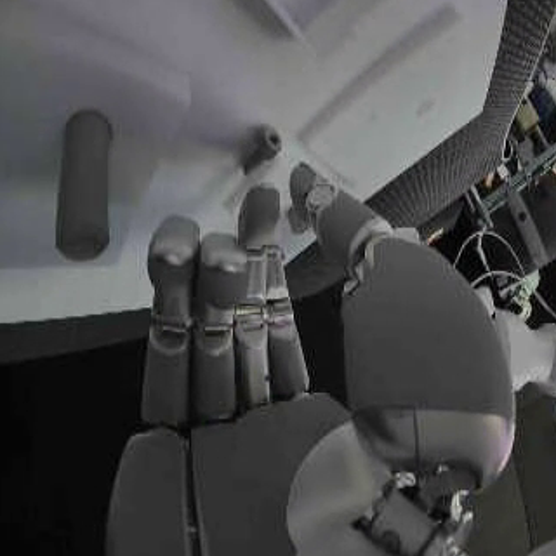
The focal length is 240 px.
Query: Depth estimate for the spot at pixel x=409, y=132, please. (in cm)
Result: About 16.2cm
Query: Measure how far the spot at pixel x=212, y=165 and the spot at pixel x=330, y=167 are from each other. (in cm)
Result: About 9.2cm
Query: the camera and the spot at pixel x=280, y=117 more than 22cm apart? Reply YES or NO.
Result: NO
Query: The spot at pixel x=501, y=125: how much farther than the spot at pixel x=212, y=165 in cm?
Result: About 9.9cm
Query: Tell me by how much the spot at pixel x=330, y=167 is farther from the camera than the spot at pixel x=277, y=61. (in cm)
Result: About 8.5cm
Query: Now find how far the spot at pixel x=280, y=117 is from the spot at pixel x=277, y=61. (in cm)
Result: About 2.9cm
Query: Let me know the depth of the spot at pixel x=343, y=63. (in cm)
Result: About 9.5cm
